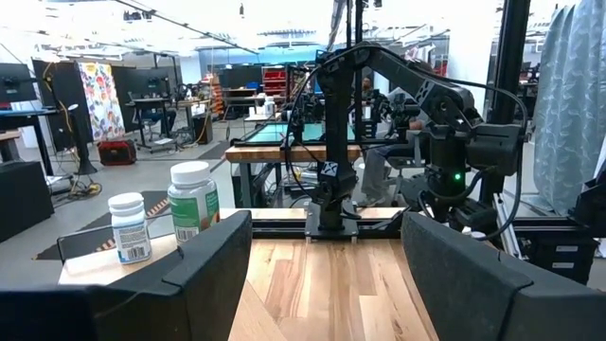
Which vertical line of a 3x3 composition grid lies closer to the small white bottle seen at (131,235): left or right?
Left
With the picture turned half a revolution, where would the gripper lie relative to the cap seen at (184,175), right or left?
Left
